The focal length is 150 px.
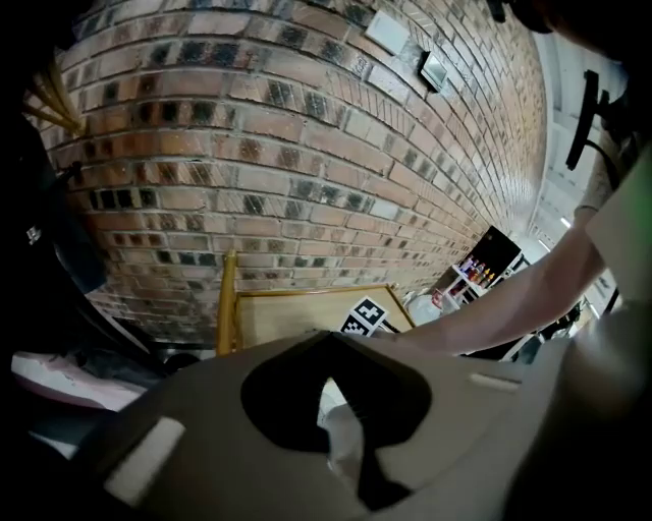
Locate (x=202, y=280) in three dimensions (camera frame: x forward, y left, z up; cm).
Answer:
(41.0, 41.1, -6.6)

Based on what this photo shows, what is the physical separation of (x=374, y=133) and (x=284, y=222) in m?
0.311

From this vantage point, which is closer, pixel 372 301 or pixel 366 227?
pixel 372 301

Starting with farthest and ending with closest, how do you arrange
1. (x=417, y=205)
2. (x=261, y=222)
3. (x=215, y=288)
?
(x=417, y=205)
(x=215, y=288)
(x=261, y=222)

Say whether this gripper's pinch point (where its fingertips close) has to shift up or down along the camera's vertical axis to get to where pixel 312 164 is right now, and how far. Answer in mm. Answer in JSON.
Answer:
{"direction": "up", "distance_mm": 265}

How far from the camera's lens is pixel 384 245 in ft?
1.997

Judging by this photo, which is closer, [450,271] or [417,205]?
[417,205]

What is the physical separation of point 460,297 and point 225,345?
1729 mm

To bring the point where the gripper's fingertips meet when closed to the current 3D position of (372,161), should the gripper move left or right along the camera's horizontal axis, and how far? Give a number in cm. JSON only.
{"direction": "right", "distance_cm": 9.7}

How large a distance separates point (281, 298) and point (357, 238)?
32.3 centimetres

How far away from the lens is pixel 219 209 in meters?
0.300

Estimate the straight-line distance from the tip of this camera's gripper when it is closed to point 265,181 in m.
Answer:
0.330

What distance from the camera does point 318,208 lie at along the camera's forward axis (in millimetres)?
393

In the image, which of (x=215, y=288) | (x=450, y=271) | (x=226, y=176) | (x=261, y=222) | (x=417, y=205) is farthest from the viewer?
(x=450, y=271)

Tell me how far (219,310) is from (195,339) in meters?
0.709

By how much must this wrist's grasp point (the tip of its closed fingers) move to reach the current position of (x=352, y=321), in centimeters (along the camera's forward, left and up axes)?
(19.1, -3.8, -7.2)

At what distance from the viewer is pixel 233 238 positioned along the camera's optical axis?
36.4 cm

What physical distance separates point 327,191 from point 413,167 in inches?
10.83

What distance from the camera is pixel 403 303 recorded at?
4.237ft

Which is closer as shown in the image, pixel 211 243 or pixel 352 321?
pixel 352 321

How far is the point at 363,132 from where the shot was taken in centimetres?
28.7

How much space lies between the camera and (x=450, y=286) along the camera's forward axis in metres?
1.188

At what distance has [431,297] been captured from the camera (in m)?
1.165

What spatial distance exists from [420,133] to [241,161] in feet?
1.477

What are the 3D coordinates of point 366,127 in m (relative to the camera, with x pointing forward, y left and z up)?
(0.280, -0.080, 0.298)

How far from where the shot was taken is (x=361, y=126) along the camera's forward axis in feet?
0.905

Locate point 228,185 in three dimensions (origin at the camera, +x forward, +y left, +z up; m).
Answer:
(0.275, 0.216, 0.158)
